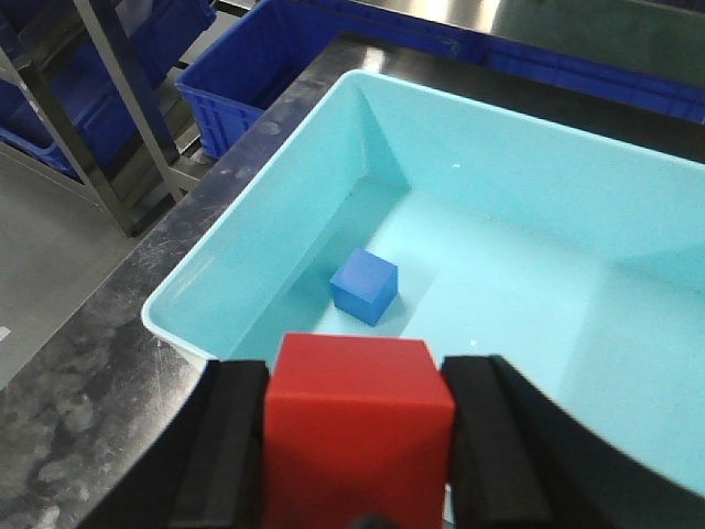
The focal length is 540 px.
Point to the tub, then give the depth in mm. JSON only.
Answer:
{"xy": [255, 220], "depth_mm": 353}

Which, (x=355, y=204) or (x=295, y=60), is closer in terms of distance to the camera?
(x=355, y=204)

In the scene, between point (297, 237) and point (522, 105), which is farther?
point (522, 105)

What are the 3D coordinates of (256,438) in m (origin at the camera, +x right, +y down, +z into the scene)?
(-0.016, 0.032, 0.090)

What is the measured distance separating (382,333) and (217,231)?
0.137 m

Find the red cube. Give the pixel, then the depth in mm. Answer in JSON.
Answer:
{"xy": [358, 402], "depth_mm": 95}

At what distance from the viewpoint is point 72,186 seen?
1.430 metres

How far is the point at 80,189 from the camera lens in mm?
1411

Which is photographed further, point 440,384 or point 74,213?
point 74,213

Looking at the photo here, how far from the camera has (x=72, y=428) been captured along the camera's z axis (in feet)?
1.173

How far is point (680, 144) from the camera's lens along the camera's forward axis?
476 millimetres

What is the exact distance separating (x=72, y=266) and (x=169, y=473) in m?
1.501

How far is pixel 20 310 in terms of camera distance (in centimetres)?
133.2

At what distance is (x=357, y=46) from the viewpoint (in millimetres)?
598

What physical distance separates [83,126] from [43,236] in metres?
0.382

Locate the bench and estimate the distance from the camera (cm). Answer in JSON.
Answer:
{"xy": [100, 419], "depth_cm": 36.0}

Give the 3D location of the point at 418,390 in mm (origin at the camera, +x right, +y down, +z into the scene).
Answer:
(12, 27, 100)

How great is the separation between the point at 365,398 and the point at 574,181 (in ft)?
1.054

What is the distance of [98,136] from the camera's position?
1.338 meters

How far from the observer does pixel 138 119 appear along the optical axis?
3.256 ft
